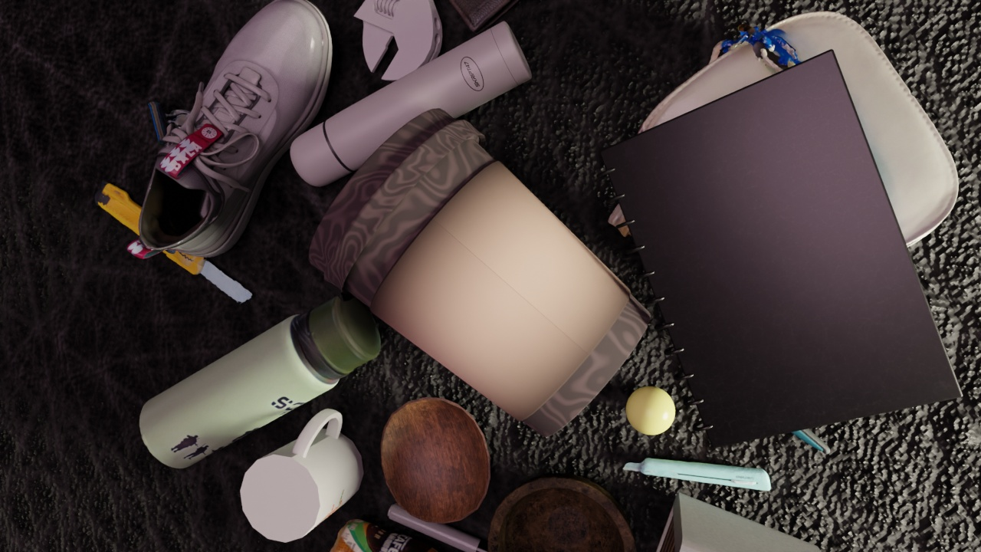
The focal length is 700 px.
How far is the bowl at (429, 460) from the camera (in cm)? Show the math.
Edges: (435, 397), (435, 523)
Real span parallel to the image plane ~ 11.4 cm
Span in the image = 523 - 397 = 126 px
Distance = focal length * real span / span in the image = 700 * 11.4 / 126 = 63.3 cm
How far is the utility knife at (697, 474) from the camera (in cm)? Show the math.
Edges: (625, 463), (771, 482)
Real span parallel to the image plane ~ 12.3 cm
Span in the image = sqrt((771 - 625)**2 + (482 - 463)**2) = 147 px
Distance = focal length * real span / span in the image = 700 * 12.3 / 147 = 58.6 cm
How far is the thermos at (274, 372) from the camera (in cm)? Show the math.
Edges: (146, 446), (373, 316)
Real span parallel to the image plane ~ 24.4 cm
Span in the image = sqrt((373 - 146)**2 + (446 - 316)**2) = 262 px
Distance = focal length * real span / span in the image = 700 * 24.4 / 262 = 65.2 cm
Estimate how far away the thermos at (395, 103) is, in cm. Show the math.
Edges: (295, 171), (520, 48)
Real span parallel to the image plane ~ 22.5 cm
Span in the image = sqrt((520 - 295)**2 + (171 - 48)**2) = 256 px
Distance = focal length * real span / span in the image = 700 * 22.5 / 256 = 61.5 cm
